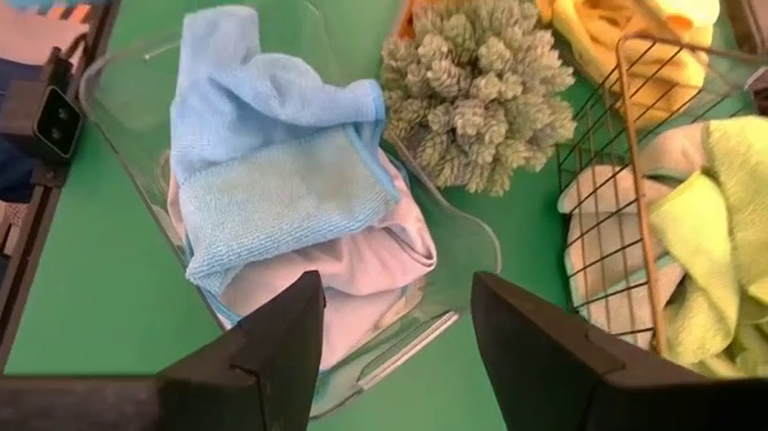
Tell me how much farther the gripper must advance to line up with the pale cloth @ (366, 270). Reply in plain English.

Moving straight along its axis, the tool tip reaches the level of the pale cloth @ (366, 270) after 16.1 cm.

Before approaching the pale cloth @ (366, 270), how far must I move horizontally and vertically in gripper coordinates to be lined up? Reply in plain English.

In the gripper frame, pointing the fingers straight at the pale cloth @ (366, 270) calls for a shift of 0.6 cm to the left and 7.2 cm down.

